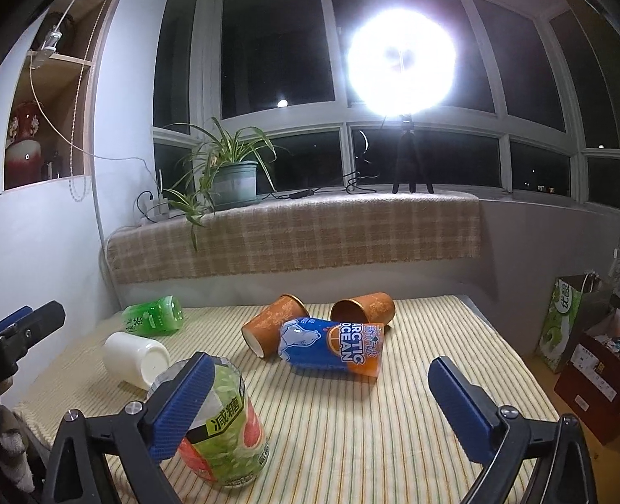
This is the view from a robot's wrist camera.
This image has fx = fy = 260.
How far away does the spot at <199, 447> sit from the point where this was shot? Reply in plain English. The camera sees the spot at <199, 447> at a depth of 12.8 cm.
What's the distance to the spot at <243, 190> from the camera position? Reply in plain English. The distance from the camera to the spot at <243, 190> comes out to 64.2 cm.
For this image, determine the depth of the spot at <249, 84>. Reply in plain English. From where the picture was taken, the spot at <249, 84> is about 113.7 cm away.
